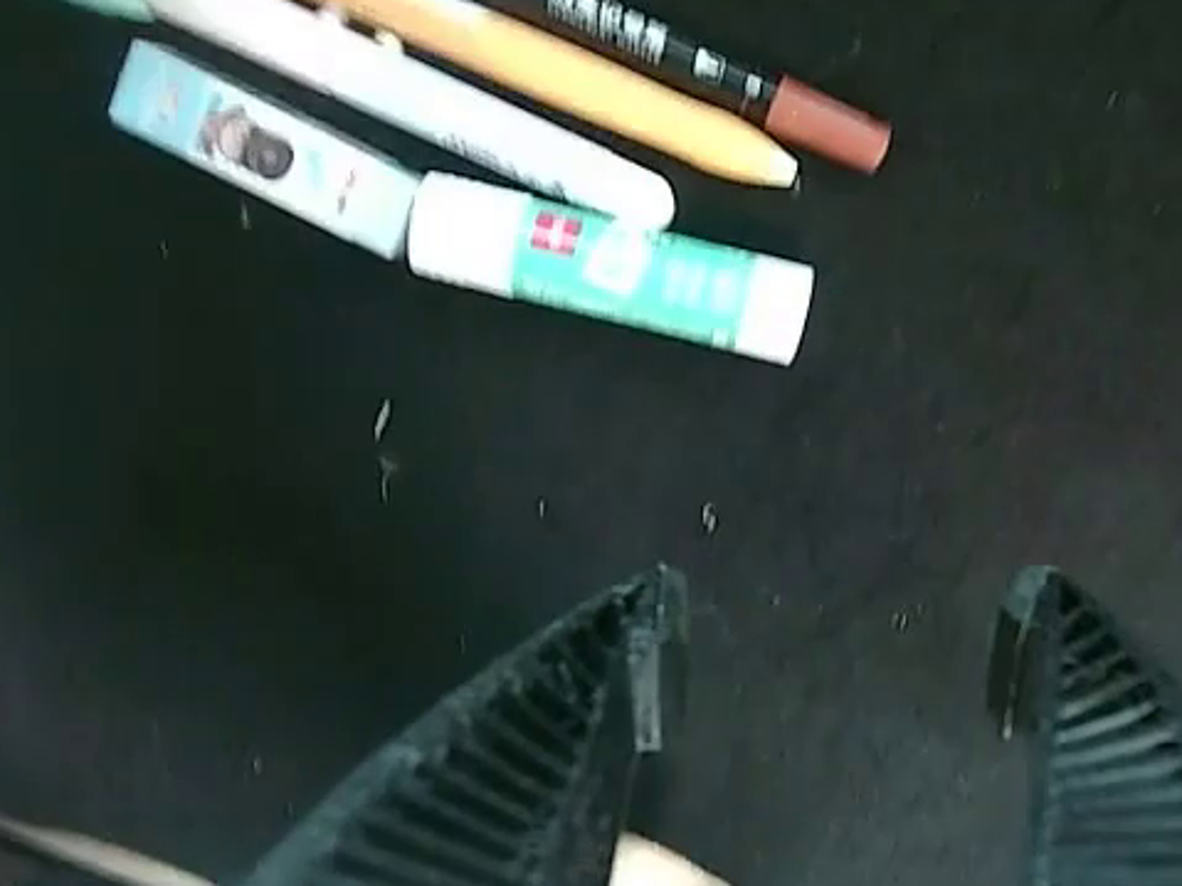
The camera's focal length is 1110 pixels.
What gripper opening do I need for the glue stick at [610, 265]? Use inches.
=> 0.8 inches
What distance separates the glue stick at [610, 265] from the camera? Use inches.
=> 8.9 inches
